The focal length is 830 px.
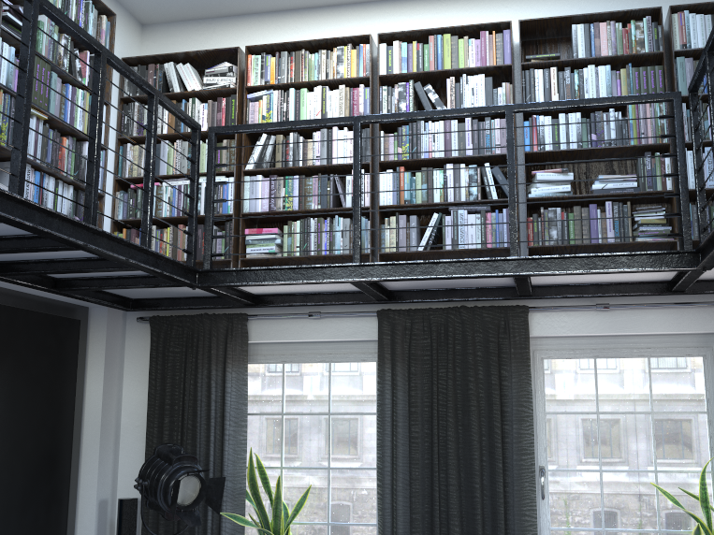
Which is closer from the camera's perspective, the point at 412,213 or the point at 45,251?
the point at 45,251

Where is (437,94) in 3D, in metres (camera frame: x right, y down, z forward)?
(0.53, -1.14, 5.45)

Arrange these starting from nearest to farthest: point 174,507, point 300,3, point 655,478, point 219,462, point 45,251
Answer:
point 45,251, point 174,507, point 655,478, point 219,462, point 300,3

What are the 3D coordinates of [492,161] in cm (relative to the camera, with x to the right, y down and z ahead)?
(85, -66, 513)

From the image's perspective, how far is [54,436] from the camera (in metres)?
5.05

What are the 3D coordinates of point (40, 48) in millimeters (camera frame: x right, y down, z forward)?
(-1651, -1147, 4376)

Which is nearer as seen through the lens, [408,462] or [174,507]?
[174,507]

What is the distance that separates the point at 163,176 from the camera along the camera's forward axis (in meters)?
5.50

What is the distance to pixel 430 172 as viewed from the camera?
201 inches

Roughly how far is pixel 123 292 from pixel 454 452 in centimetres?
231

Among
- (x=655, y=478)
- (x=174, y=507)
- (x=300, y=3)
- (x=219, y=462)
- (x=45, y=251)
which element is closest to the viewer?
(x=45, y=251)

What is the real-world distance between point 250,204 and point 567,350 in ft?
7.24

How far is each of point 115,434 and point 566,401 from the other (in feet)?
9.58

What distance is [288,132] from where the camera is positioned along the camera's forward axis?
5.48 meters

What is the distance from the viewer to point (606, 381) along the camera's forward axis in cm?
505

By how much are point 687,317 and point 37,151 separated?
375 centimetres

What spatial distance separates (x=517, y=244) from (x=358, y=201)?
879 mm

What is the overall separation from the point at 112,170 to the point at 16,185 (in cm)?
255

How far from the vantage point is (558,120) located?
4975 mm

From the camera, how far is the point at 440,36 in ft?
17.2

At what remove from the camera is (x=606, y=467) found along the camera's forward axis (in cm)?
496

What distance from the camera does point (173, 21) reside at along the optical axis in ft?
19.7

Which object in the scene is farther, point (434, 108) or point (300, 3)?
point (300, 3)
